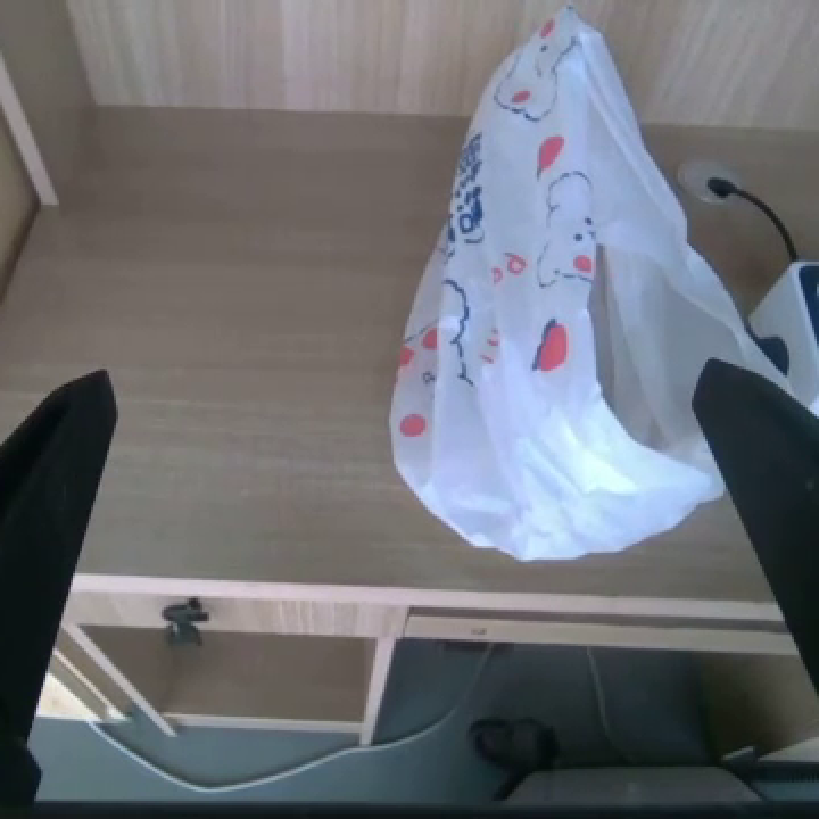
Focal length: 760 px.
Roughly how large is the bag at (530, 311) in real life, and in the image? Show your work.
Actual size ≈ 26.8 cm
Endpoints: (457, 172), (650, 536)
Size in pixels = √((650 − 457)² + (536 − 172)²) = 412 px
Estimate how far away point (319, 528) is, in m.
0.480
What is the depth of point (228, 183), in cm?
66.8
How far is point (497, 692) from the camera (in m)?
1.115
